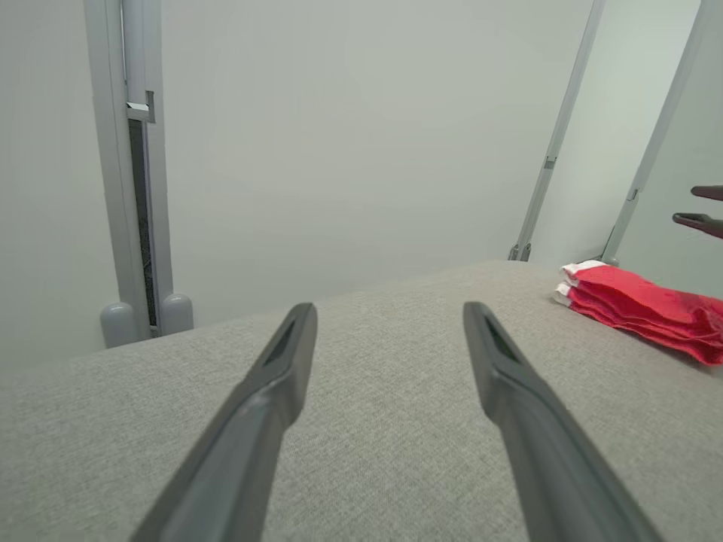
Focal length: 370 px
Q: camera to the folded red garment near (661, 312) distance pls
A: 29.9 cm.
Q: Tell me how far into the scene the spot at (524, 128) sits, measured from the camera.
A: 91.6 cm.
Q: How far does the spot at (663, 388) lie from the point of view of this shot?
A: 23.9 cm.
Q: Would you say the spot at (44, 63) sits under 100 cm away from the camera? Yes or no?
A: Yes.
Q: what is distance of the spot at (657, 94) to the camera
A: 100.4 cm.
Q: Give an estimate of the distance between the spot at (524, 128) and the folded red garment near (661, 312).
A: 75.1 cm.
